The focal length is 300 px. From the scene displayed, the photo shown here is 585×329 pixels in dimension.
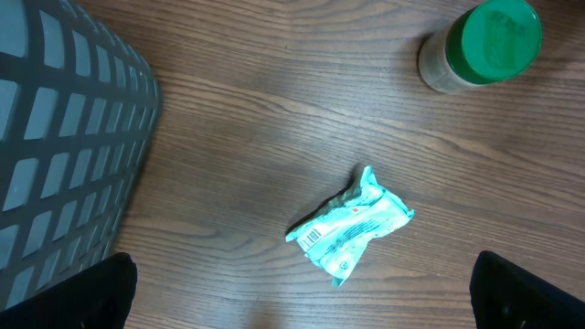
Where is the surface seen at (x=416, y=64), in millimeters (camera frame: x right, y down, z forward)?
(134, -110, 321)

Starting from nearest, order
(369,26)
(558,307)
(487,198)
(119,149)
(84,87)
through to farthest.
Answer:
(558,307), (84,87), (119,149), (369,26), (487,198)

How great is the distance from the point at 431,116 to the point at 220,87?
235 mm

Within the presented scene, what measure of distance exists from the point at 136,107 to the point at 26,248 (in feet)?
0.40

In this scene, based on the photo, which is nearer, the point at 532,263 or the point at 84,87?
the point at 84,87

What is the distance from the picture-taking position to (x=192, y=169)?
33.3 cm

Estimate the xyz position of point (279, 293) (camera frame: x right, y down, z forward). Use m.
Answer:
(-0.017, 0.153, 0.352)

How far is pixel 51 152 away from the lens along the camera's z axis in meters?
0.15

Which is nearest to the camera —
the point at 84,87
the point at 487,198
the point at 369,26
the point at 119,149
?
the point at 84,87

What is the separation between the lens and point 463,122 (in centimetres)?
32.9

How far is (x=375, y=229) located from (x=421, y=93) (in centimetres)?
15.7

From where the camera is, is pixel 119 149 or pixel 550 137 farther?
pixel 550 137

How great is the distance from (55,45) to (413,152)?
317 millimetres

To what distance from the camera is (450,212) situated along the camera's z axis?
342 millimetres

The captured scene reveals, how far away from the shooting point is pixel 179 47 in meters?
0.32

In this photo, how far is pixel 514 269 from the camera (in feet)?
0.25

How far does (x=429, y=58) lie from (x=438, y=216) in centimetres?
17.5

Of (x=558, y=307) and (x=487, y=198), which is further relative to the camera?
(x=487, y=198)

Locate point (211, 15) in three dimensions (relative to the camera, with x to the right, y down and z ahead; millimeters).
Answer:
(-87, -159, 313)

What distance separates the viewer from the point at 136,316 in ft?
1.16

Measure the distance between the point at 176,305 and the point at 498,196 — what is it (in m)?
0.40

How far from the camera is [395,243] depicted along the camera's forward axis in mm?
346

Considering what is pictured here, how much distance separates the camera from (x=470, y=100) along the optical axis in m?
0.33
